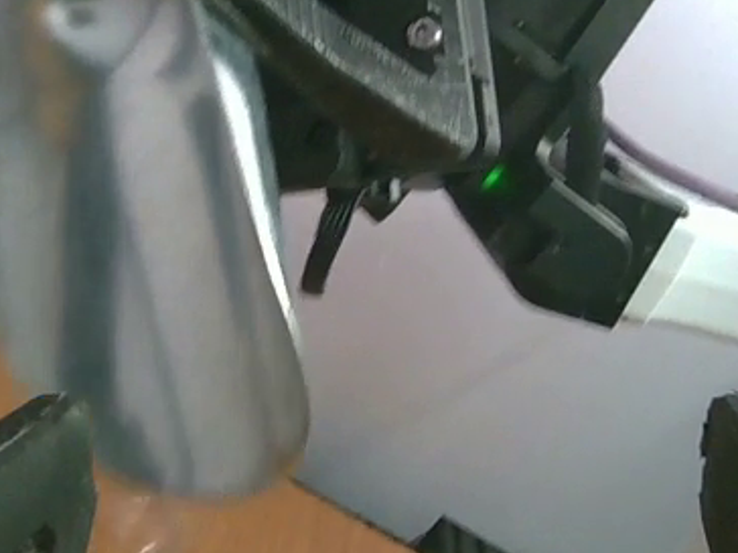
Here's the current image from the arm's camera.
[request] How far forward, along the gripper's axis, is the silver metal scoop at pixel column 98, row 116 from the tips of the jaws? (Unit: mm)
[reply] About 43 millimetres, forward only.
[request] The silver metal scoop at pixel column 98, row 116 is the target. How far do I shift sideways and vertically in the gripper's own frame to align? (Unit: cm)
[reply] The gripper should go 4.7 centimetres to the left and 2.5 centimetres up.
